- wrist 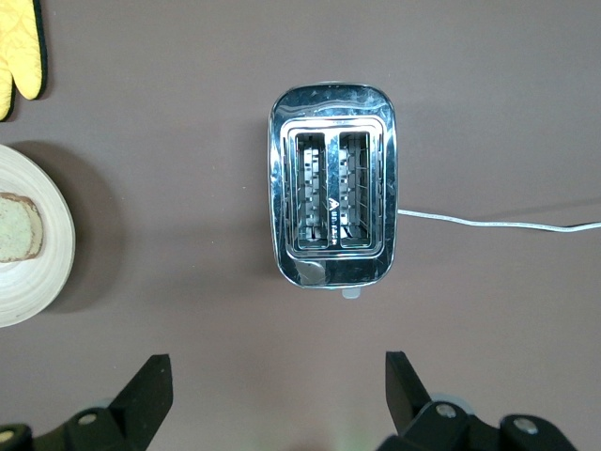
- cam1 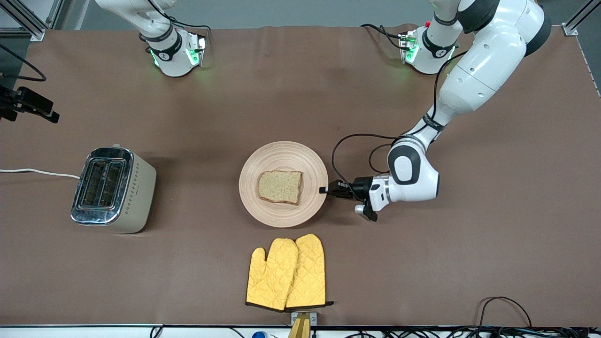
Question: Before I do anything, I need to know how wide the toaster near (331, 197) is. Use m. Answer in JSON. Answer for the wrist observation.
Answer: {"result_m": 0.152}

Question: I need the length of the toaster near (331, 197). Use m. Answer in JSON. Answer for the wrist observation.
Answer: {"result_m": 0.244}

